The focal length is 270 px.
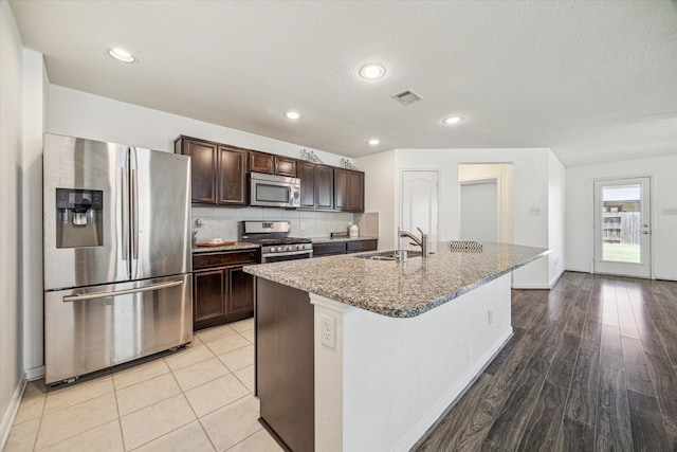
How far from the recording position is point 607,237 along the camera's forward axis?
5637 millimetres

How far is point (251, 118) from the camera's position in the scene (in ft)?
10.2

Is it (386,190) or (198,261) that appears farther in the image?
(386,190)

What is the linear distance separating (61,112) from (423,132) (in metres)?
3.92

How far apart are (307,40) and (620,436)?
9.68 feet

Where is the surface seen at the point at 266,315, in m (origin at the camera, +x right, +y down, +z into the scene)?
(-0.41, 0.50, 1.51)

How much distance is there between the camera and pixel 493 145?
171 inches

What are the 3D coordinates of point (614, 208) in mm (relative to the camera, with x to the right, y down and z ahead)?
(5705, -372, 5570)

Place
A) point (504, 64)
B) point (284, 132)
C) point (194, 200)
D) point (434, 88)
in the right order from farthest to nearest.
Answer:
point (284, 132)
point (194, 200)
point (434, 88)
point (504, 64)

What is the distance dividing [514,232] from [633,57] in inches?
121

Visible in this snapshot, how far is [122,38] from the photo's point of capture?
179 cm

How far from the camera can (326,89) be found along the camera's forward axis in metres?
2.46

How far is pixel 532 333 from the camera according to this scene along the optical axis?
8.98ft

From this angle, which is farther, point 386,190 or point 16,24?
point 386,190

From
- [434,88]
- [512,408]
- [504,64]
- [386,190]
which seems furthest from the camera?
[386,190]

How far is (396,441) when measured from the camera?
128 centimetres

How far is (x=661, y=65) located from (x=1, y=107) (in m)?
4.35

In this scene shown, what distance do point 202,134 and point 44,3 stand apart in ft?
5.78

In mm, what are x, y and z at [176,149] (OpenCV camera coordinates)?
(-1839, -862, 3047)

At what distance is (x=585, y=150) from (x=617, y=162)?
165cm

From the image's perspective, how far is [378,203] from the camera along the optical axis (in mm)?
4785

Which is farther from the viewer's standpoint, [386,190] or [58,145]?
[386,190]

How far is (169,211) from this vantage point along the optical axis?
228cm
